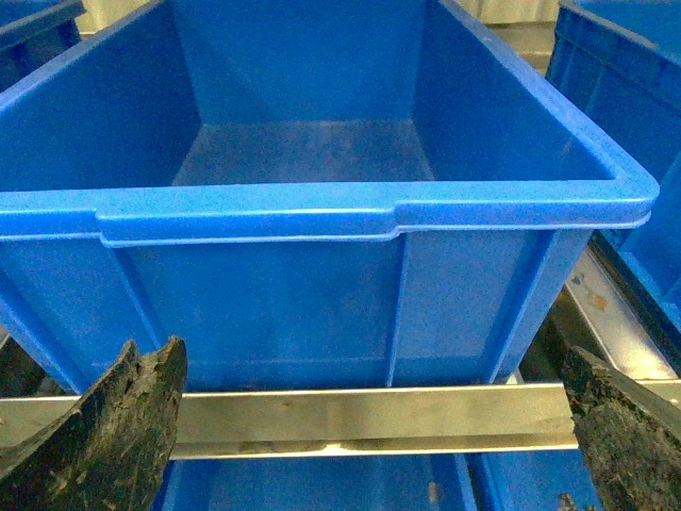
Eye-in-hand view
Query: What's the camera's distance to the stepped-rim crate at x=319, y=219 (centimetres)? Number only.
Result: 16.4
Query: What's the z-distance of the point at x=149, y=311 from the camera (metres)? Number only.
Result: 0.215
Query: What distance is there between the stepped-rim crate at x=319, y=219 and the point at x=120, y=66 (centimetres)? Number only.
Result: 33.4
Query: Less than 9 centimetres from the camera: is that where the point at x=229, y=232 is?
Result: Nope
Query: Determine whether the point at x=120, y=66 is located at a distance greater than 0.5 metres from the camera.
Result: Nope
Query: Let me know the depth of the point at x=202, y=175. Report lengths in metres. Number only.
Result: 0.514
